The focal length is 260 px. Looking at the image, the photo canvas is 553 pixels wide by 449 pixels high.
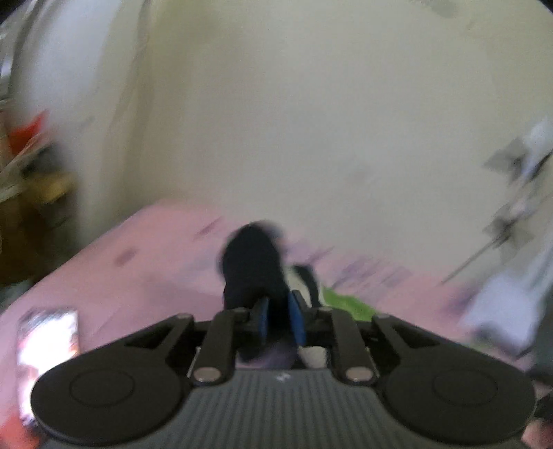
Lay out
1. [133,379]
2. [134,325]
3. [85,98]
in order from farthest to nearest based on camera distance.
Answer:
[85,98] → [134,325] → [133,379]

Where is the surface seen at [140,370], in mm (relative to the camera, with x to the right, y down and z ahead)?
(-37, 35, 57)

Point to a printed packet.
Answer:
[47, 349]

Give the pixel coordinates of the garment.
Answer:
(254, 263)

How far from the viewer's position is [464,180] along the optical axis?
54.5cm

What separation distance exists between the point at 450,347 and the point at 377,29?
0.743m

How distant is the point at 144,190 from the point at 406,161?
69.9 centimetres

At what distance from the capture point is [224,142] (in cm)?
62.0

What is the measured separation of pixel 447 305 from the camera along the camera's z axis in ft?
1.768

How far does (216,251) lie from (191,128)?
1.268 feet

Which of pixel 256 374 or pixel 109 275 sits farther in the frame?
pixel 109 275

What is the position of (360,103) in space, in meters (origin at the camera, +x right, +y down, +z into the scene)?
(0.198, -0.335, 0.547)

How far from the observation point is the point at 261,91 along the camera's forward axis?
0.567 m

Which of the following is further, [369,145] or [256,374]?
[369,145]

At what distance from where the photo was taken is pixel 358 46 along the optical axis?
497 mm

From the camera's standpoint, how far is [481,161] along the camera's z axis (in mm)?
521

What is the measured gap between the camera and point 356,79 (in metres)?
0.528

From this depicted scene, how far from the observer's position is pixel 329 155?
0.597 meters

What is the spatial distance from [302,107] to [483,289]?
0.742 m
